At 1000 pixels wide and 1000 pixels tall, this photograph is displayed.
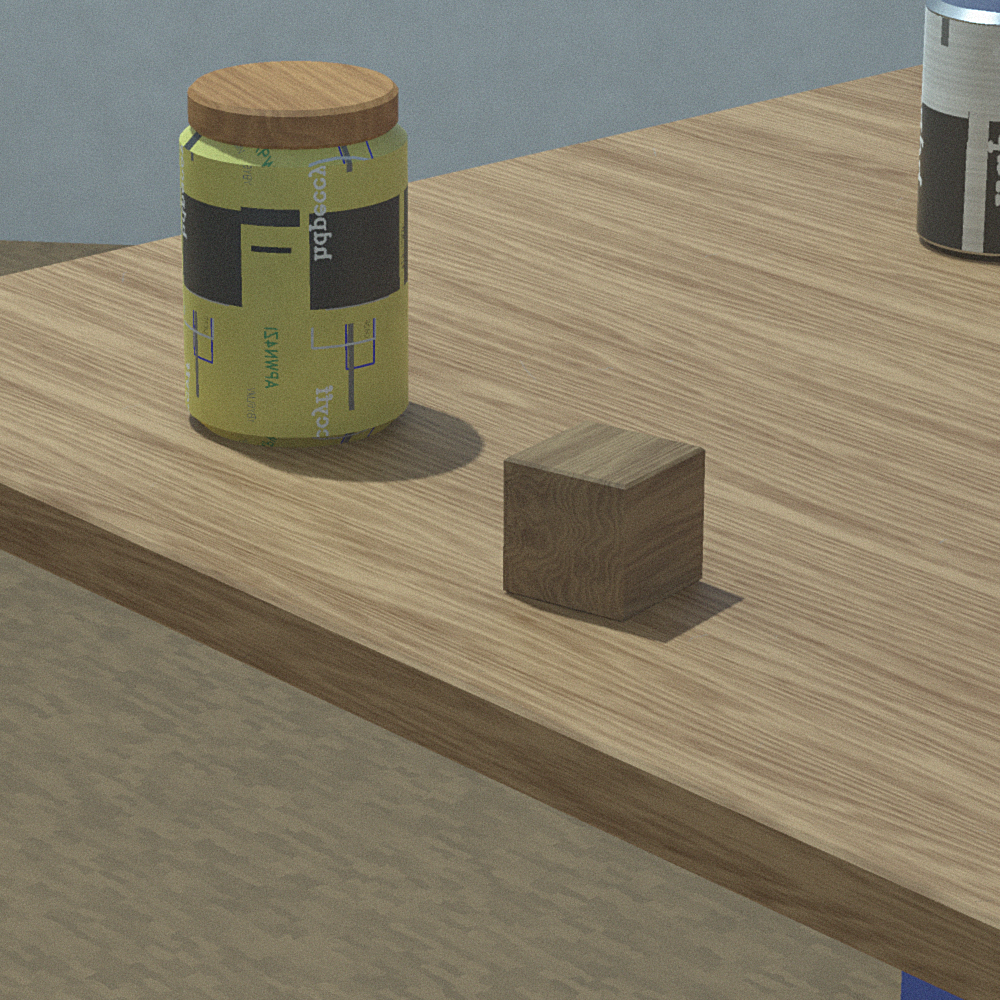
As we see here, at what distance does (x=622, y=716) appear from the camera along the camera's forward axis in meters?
1.259

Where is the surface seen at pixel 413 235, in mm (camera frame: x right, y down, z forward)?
(-38, -117, 1763)

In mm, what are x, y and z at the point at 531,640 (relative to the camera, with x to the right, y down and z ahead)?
(10, 46, 1318)

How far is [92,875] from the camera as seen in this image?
3229mm

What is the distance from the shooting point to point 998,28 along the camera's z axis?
169.0cm

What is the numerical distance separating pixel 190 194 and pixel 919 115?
0.586 m

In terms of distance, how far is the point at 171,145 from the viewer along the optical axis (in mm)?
4864

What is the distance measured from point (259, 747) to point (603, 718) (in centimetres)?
223.3

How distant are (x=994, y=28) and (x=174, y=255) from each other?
36.6cm

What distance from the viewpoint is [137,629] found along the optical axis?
372.8 cm

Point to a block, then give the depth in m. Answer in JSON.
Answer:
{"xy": [603, 520], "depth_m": 1.324}

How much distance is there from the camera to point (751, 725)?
1252 millimetres

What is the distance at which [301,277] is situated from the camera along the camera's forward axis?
146.8 cm

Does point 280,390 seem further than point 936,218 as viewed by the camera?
No

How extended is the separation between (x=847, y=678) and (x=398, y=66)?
11.690ft

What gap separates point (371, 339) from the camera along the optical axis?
1489 mm

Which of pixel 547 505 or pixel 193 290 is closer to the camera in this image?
pixel 547 505

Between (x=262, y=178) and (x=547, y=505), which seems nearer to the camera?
(x=547, y=505)
